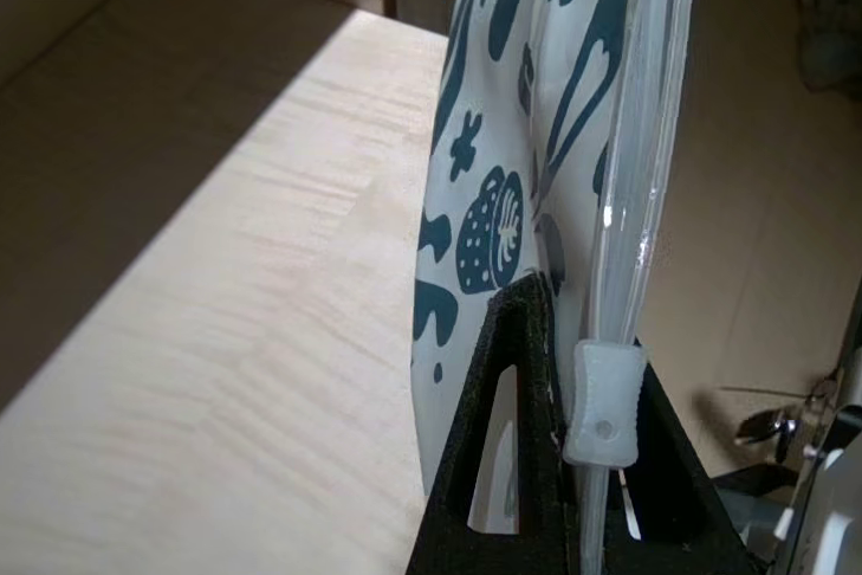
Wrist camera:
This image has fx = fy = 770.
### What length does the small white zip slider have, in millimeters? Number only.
15

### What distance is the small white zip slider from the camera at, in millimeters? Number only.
91

